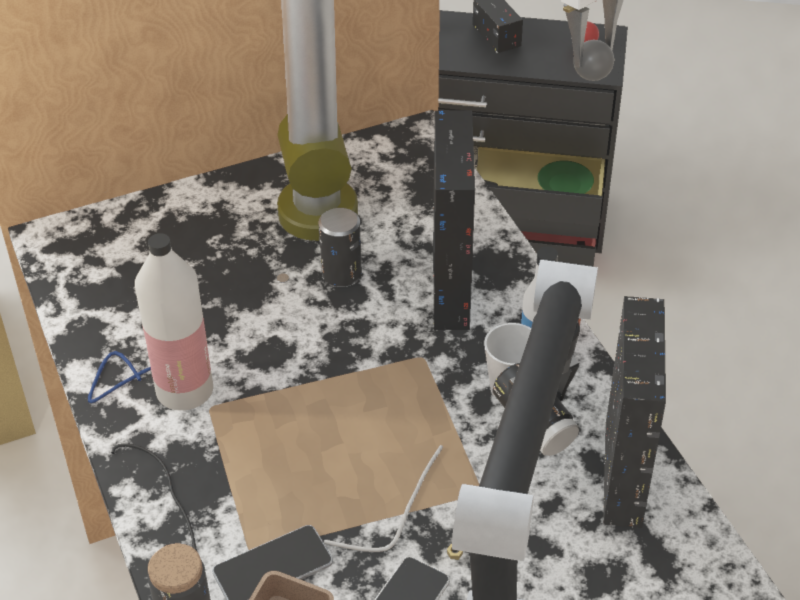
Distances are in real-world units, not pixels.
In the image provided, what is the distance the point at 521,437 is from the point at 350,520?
567 mm

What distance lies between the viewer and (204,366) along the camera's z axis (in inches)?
84.92

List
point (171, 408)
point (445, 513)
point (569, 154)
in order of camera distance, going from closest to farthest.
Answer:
point (445, 513) < point (171, 408) < point (569, 154)

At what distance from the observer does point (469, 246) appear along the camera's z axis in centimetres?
217.2

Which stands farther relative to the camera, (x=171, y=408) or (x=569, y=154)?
(x=569, y=154)

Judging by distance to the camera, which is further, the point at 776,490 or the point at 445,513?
the point at 776,490

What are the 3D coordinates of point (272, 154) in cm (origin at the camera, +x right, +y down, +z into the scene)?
(-23.0, -26.2, 261.0)

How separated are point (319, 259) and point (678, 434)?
4.154 feet

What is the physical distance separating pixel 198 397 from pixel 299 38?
563 millimetres

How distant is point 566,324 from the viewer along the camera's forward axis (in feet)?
5.702

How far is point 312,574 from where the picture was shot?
1.982 meters

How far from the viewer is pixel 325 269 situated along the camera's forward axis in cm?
235.4

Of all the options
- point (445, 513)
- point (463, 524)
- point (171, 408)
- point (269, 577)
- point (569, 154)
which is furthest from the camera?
point (569, 154)

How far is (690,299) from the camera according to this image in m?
3.648

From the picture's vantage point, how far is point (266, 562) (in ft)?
6.525

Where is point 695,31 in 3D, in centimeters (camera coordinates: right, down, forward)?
(90.8, -82.5, 445.1)

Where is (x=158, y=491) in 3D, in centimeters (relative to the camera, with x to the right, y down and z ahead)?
(-34.8, 27.6, 208.5)

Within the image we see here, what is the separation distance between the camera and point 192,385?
84.98 inches

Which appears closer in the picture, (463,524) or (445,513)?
(463,524)

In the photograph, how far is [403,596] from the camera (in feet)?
6.395

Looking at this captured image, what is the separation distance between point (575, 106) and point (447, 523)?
1626mm

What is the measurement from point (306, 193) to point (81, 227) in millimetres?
407

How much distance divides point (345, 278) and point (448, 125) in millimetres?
324
